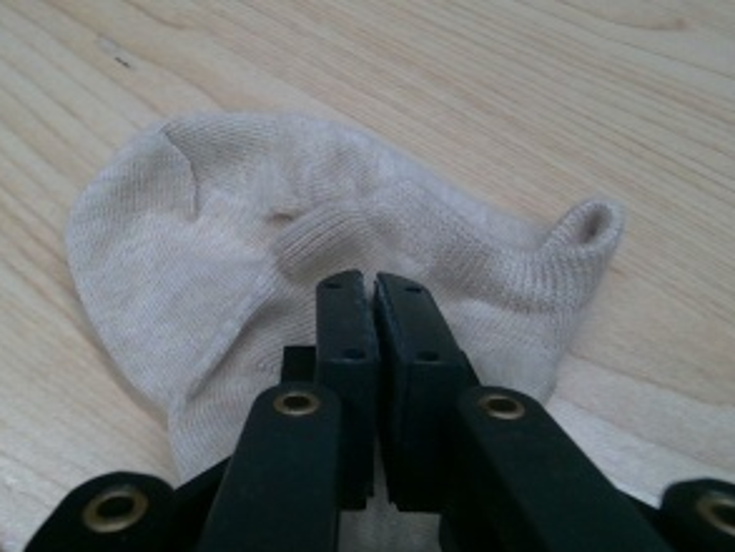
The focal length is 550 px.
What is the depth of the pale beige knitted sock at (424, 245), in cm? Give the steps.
Real span ≈ 11.7 cm
Endpoints: (92, 318), (612, 204)
Apparent span = √((612 − 92)² + (318 − 204)²) = 532 px
Depth = focal length × real span ÷ apparent span = 550 × 11.7 ÷ 532 = 12.1 cm
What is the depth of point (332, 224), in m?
0.102
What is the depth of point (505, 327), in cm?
9.8
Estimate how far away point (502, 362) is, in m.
0.096
